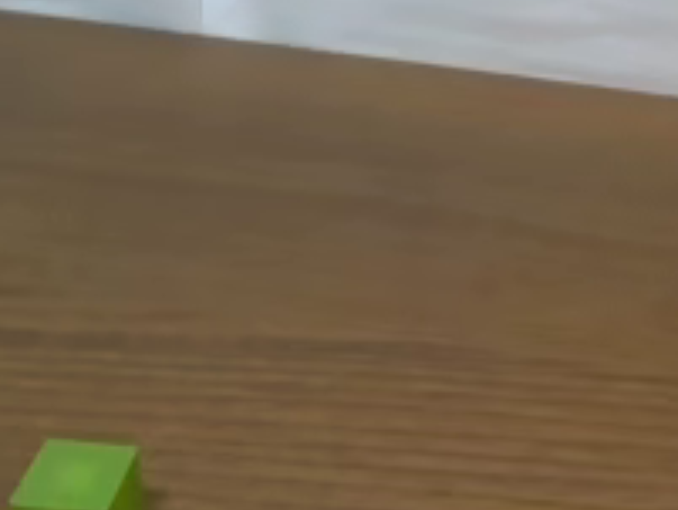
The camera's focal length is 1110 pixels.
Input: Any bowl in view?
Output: no
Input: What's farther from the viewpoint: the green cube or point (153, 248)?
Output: point (153, 248)
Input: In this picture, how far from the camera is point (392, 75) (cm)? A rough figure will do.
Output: 63 cm
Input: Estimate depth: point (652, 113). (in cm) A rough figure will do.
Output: 60 cm
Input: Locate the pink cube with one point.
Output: I don't see any pink cube in this image.
